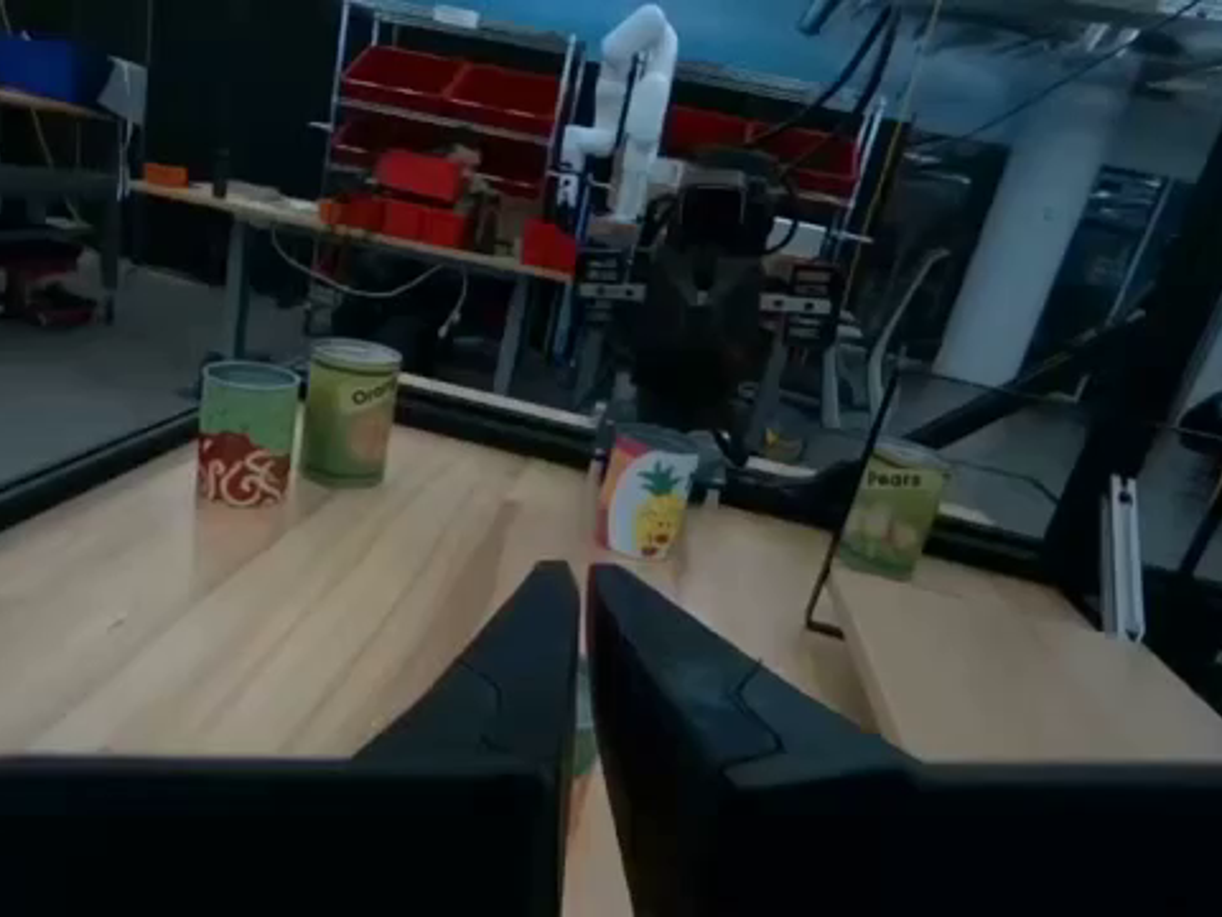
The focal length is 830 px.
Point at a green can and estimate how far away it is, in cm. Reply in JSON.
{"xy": [884, 533], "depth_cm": 66.2}
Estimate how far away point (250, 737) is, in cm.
35.4
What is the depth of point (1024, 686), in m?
0.454
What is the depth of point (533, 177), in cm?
354.6
